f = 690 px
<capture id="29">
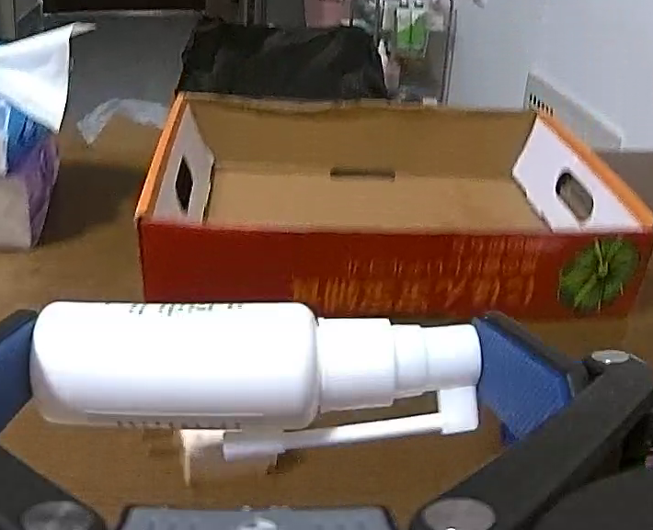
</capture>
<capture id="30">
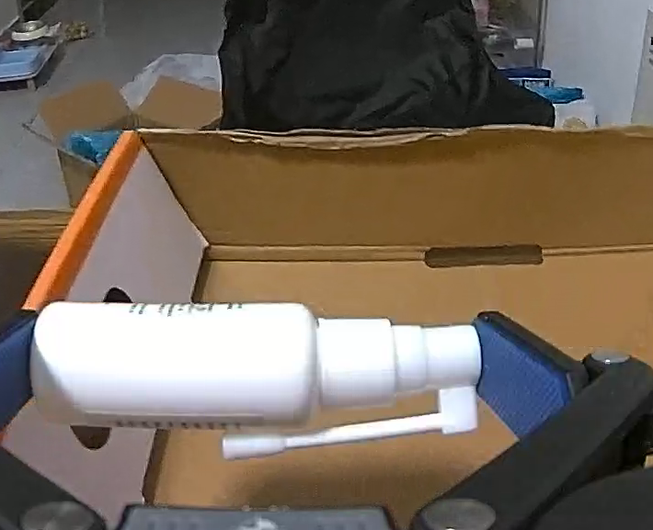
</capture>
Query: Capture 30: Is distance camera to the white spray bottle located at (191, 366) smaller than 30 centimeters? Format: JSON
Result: {"estimate": true}
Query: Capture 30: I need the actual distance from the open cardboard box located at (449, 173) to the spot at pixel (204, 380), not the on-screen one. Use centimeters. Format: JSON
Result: {"estimate_cm": 20.0}
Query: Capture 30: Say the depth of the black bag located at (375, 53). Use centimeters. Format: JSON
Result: {"estimate_cm": 125.1}
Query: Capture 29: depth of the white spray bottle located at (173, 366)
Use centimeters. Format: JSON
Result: {"estimate_cm": 13.0}
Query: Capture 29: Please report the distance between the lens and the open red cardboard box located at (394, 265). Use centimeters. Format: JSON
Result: {"estimate_cm": 40.2}
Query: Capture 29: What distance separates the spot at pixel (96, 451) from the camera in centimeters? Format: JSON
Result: {"estimate_cm": 31.8}
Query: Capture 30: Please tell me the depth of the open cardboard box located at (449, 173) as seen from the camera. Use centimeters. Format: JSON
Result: {"estimate_cm": 30.3}
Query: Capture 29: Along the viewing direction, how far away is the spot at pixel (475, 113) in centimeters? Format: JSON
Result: {"estimate_cm": 59.3}
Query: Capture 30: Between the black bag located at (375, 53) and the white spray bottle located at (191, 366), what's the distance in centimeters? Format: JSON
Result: {"estimate_cm": 120.1}
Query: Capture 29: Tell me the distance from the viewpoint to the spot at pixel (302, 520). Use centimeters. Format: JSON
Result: {"estimate_cm": 6.6}
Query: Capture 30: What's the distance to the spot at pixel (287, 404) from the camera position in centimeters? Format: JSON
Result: {"estimate_cm": 13.2}
